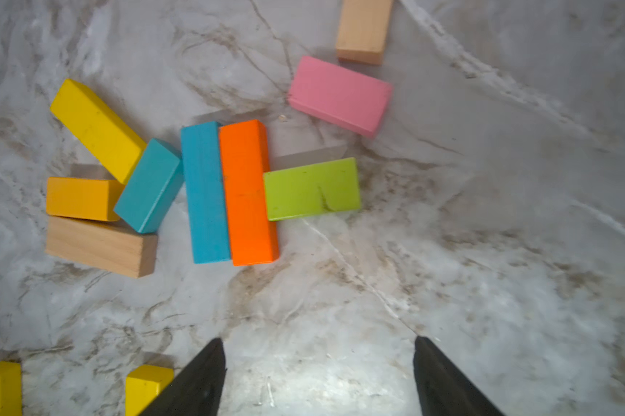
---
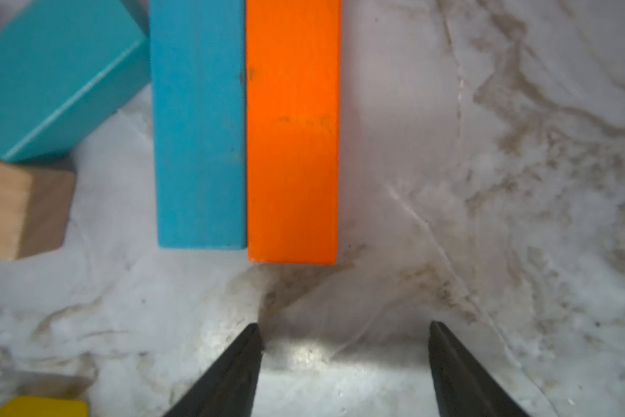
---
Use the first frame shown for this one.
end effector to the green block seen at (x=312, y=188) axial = 80 millimeters
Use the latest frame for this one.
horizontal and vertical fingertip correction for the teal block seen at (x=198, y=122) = left: 48 millimeters, up: 72 millimeters
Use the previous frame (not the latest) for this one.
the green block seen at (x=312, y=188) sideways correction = left: 7 millimeters
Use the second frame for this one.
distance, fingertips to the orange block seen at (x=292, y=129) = 74 millimeters
